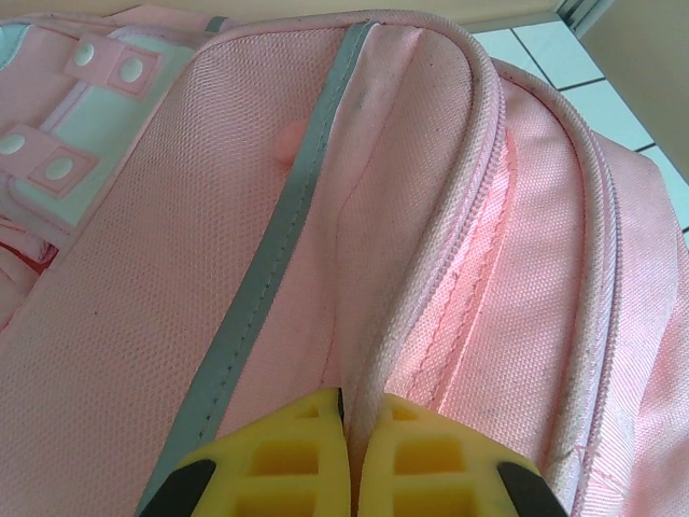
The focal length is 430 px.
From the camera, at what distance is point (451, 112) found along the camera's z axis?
103 millimetres

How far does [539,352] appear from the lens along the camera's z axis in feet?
0.328

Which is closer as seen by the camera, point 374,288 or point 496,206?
point 374,288

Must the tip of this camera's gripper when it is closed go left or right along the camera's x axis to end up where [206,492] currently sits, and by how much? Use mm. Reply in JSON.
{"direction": "left", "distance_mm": 20}

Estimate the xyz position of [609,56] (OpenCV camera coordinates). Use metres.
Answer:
(0.357, -0.273, 0.562)

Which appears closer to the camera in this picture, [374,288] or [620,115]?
[374,288]

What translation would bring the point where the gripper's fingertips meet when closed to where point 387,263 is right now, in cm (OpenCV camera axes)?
(0.8, -3.4, -0.5)

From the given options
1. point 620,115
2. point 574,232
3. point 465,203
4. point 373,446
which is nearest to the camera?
point 373,446

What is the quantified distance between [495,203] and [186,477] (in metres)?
0.092

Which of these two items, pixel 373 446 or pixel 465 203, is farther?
pixel 465 203

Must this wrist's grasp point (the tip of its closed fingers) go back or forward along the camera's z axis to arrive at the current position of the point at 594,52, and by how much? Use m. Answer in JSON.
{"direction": "forward", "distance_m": 0.484}

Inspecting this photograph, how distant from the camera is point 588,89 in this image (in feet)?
1.640

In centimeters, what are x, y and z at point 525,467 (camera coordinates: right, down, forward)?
(2.7, 3.1, 6.3)

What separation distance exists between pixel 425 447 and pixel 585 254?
2.77 inches

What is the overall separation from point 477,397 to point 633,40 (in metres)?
0.641

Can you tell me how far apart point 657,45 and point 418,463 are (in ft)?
2.167

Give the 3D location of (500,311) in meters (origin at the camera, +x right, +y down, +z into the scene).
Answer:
(0.039, 0.013, 0.106)

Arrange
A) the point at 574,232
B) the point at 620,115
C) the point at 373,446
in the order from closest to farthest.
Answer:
the point at 373,446 → the point at 574,232 → the point at 620,115

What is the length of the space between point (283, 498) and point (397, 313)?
0.038 meters

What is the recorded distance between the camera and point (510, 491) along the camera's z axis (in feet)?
0.189

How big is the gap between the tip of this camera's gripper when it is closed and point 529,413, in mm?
40

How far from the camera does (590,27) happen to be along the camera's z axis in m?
0.573

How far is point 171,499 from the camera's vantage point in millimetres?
56

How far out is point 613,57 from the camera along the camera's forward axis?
559 millimetres

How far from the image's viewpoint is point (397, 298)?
3.29 inches

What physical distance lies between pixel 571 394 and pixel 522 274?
0.031 meters

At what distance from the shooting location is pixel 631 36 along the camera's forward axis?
0.541 metres
